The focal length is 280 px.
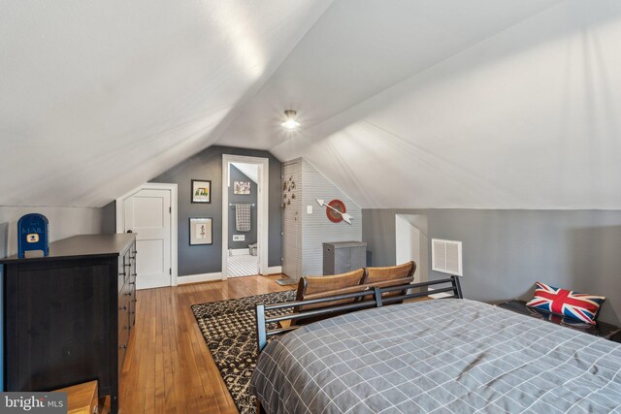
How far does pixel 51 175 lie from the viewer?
1.57 meters

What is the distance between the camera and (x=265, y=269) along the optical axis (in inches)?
218

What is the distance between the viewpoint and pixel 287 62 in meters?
2.25

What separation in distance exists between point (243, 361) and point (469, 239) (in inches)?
116

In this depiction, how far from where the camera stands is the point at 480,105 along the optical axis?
2262 millimetres

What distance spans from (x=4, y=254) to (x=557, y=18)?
3.39 m

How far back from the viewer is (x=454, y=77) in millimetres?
2176

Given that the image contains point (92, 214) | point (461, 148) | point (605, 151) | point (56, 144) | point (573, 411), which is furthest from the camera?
point (92, 214)

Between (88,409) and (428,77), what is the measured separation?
10.3ft

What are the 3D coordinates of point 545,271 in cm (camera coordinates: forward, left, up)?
(278, -235, -65)

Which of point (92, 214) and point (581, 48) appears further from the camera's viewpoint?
point (92, 214)

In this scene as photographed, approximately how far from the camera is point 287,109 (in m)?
3.27

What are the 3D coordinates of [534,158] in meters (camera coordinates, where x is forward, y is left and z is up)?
(2.40, -1.93, 0.42)

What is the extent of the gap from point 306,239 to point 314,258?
1.31 feet

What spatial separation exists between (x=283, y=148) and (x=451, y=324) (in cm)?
414

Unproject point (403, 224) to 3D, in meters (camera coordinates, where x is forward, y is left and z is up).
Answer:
(4.57, -1.52, -0.29)

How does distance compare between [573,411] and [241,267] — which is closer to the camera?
[573,411]

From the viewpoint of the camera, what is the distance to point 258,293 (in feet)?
14.4

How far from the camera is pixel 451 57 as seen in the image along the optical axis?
2035mm

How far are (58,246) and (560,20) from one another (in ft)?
11.6

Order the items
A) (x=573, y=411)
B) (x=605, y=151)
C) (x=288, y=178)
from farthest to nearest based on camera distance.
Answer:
(x=288, y=178), (x=605, y=151), (x=573, y=411)

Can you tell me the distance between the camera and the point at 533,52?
1.76 m
